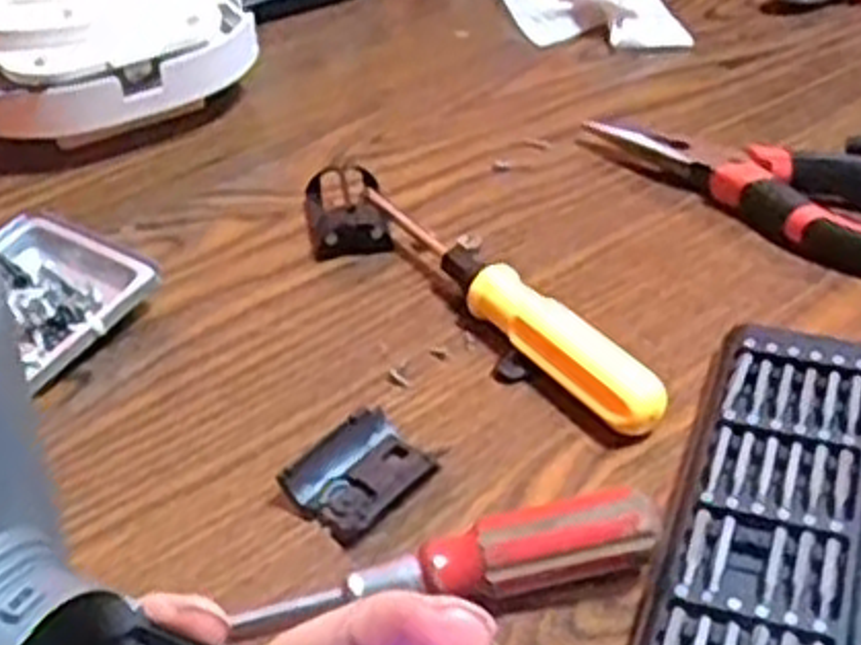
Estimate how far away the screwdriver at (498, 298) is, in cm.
42.4
